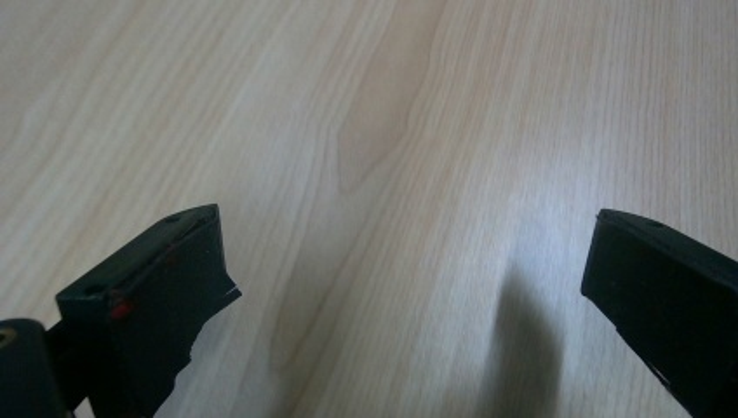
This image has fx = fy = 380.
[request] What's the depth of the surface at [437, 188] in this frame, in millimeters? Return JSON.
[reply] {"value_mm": 128}
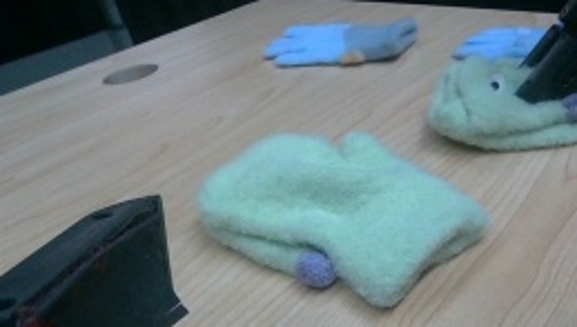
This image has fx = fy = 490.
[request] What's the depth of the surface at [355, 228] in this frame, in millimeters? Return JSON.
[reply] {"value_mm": 180}
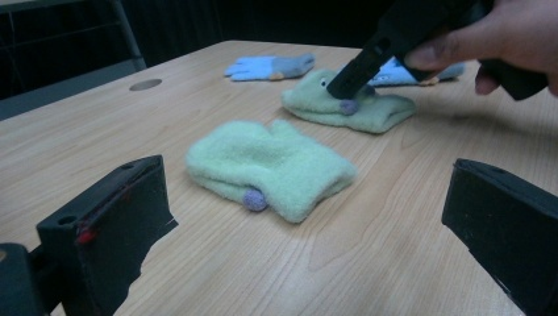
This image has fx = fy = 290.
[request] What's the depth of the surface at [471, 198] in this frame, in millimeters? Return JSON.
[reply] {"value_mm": 79}
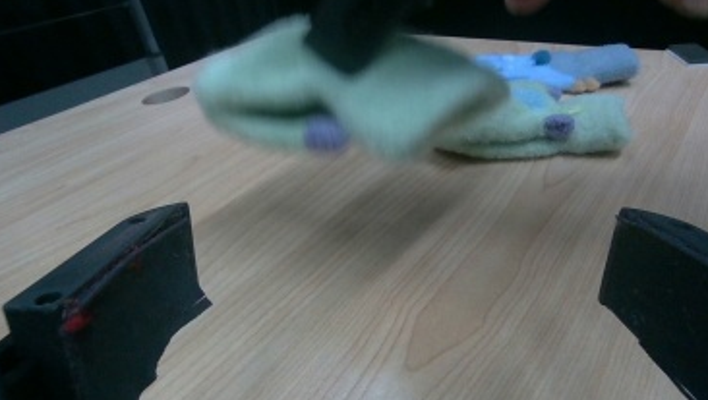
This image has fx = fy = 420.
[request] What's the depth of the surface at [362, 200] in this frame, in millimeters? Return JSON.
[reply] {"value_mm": 233}
